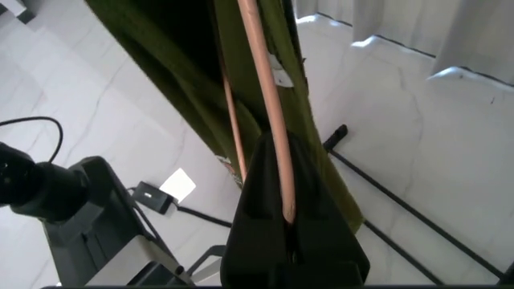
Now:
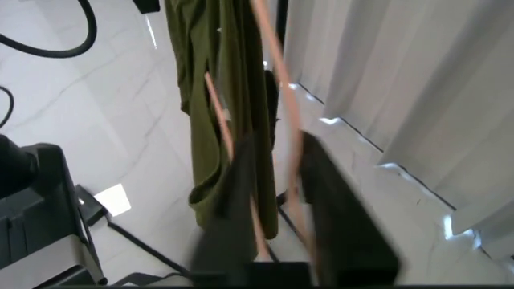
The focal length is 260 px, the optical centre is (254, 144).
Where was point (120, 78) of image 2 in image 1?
[141, 71]
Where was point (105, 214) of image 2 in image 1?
[172, 201]
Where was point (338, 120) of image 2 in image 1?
[373, 38]
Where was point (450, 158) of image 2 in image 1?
out of view
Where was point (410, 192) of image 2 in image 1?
[480, 93]
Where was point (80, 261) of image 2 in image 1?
[153, 257]
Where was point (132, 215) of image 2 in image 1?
[196, 195]
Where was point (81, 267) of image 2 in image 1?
[155, 263]
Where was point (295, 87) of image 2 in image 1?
[315, 18]
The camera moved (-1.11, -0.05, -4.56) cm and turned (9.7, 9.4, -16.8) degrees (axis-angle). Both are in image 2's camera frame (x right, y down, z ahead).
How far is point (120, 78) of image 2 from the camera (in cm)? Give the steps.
In image 1: (141, 71)
Lens distortion: small
With the camera's turn undone = (141, 71) rotated by (-9.7, -9.4, 16.8) degrees = (115, 76)
Disparity in x = 115 - 120 = -5 px, too small to triangulate
Estimated depth ≈ 176.8 cm
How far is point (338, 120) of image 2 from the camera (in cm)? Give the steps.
In image 1: (373, 38)
Lens distortion: small
With the camera's turn undone = (373, 38) rotated by (-9.7, -9.4, 16.8) degrees = (338, 119)
Disparity in y = 119 - 120 = -1 px, too small to triangulate
Estimated depth ≈ 154.4 cm
